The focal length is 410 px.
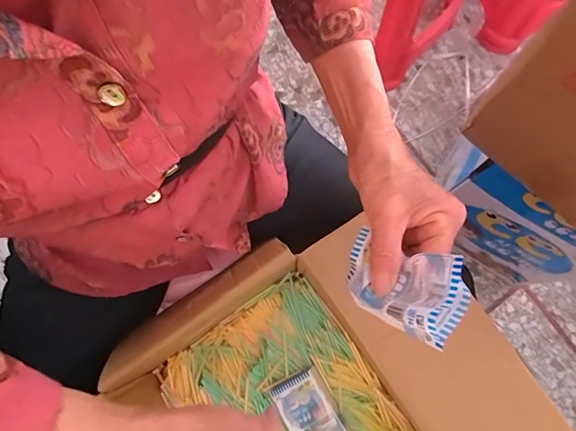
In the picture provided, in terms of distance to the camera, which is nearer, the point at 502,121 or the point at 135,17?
the point at 135,17

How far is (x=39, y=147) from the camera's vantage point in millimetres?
233

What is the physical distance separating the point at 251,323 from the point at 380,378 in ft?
0.653

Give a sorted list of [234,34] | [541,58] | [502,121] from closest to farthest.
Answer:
[234,34] → [541,58] → [502,121]

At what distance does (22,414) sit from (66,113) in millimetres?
214

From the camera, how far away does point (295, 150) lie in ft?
1.767

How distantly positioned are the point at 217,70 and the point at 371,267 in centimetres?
16.8

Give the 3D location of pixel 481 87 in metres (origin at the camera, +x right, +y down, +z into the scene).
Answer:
(0.543, -0.359, 1.142)

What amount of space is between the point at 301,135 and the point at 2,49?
401 mm

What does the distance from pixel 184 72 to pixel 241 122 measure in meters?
0.165

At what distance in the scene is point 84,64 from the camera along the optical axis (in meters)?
0.216

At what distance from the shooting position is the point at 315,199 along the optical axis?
51.8 centimetres

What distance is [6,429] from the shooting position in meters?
0.285

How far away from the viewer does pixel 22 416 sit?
0.963 ft

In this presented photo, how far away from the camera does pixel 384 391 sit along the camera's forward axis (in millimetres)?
571

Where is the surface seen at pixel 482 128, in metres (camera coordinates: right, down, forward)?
(0.259, -0.116, 0.540)

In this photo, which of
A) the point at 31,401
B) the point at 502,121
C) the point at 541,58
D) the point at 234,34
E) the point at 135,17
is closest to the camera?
the point at 135,17

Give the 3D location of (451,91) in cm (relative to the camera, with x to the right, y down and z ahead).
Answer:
(46.0, -34.8, 114.2)

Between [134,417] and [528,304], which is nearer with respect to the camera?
[134,417]

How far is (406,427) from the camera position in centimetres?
55.3

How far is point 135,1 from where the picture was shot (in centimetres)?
20.7

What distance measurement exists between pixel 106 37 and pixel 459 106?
3.587 ft

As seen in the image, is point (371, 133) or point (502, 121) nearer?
point (371, 133)
